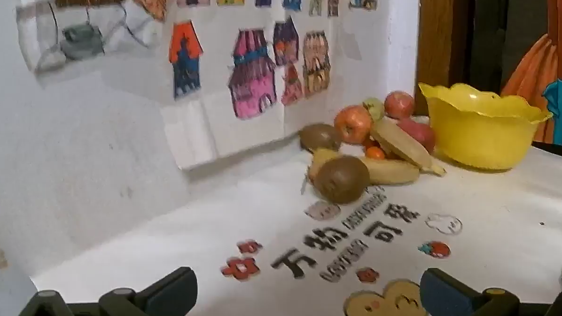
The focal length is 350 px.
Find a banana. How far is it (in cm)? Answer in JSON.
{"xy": [395, 141], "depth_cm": 45.5}
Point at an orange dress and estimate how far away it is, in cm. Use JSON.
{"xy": [559, 54], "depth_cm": 80.7}
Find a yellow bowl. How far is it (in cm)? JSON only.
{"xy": [487, 130], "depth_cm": 43.3}
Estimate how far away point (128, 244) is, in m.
0.30
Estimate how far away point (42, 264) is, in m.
0.25
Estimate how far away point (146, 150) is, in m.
0.33
